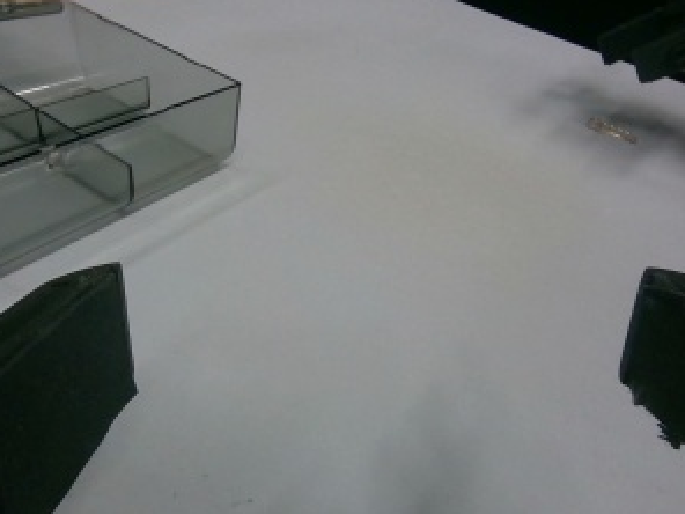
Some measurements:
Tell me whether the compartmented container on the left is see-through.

Yes, the container is see-through.

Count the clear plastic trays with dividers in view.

There is one clear plastic tray with dividers.

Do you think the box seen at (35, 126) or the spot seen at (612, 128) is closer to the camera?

box

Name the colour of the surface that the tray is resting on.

White or light grey.

